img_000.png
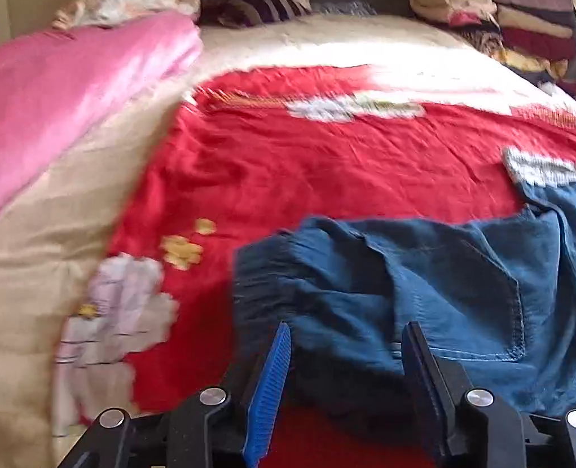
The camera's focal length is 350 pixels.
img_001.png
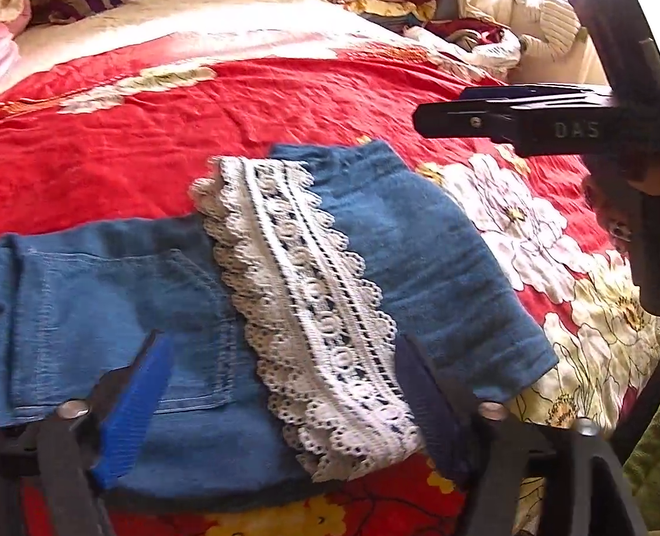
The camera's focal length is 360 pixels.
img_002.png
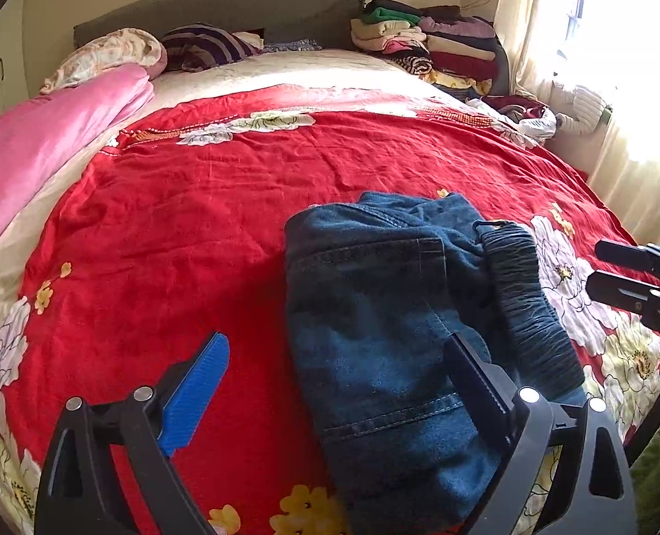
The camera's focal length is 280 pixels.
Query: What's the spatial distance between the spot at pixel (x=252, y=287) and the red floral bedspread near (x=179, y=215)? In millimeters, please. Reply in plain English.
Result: A straight line from the spot at pixel (x=252, y=287) to the red floral bedspread near (x=179, y=215) would be 111mm long.
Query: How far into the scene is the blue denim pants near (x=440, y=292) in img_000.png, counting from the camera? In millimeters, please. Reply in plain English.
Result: The distance between the lens and the blue denim pants near (x=440, y=292) in img_000.png is 206mm.
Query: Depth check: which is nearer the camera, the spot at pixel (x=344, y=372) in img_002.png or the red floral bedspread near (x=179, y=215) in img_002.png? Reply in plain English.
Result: Between the red floral bedspread near (x=179, y=215) in img_002.png and the spot at pixel (x=344, y=372) in img_002.png, the nearer to the camera turns out to be the spot at pixel (x=344, y=372) in img_002.png.
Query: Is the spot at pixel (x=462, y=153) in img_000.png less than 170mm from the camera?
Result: no
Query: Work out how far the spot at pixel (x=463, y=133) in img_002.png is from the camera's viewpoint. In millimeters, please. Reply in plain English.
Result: The spot at pixel (x=463, y=133) in img_002.png lies at roughly 395mm from the camera.
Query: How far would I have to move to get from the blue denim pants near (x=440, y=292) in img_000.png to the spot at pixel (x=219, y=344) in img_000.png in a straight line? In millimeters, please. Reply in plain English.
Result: The actual distance between the blue denim pants near (x=440, y=292) in img_000.png and the spot at pixel (x=219, y=344) in img_000.png is close to 144mm.
